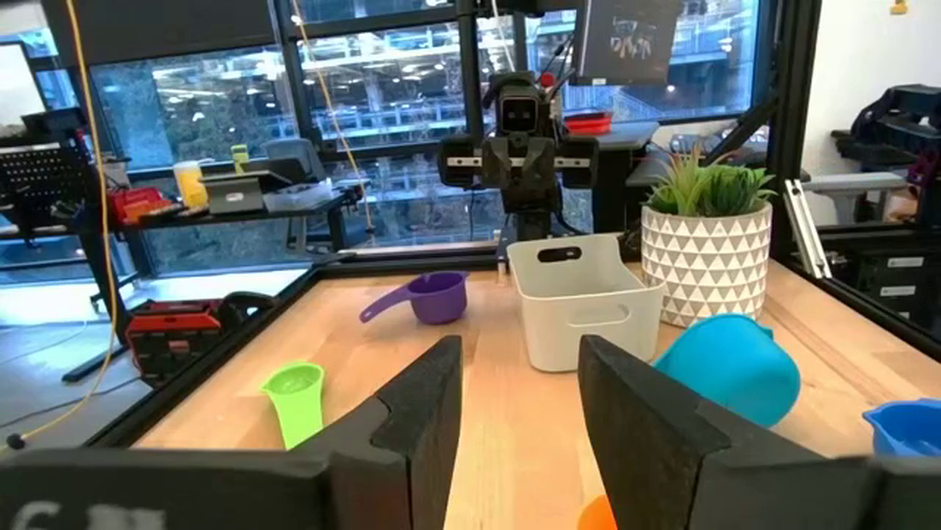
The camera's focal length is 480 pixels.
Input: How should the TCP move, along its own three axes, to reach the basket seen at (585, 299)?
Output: right by 88 millimeters, down by 114 millimeters and forward by 294 millimeters
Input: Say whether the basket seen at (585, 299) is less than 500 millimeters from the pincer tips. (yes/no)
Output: yes
